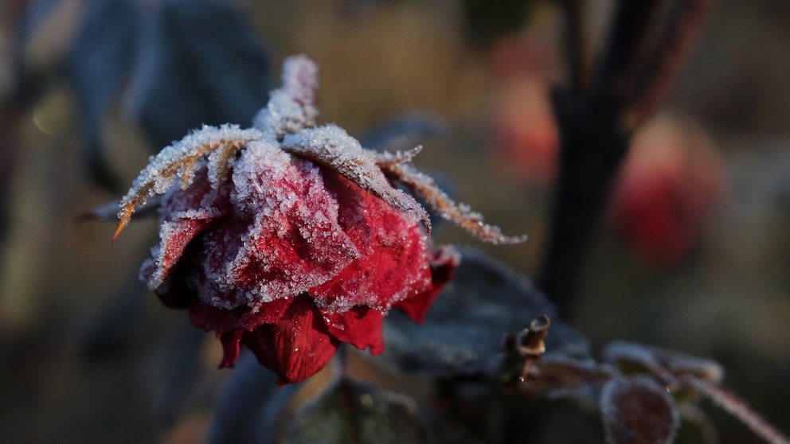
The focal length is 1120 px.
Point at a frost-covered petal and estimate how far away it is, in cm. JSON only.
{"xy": [274, 235], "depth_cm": 14.7}
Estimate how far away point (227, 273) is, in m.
0.147
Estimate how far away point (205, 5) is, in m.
0.225
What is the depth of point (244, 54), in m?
0.222
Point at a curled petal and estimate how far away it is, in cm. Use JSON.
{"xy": [377, 252], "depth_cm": 15.1}
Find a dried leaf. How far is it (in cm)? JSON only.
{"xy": [474, 323], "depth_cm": 19.6}
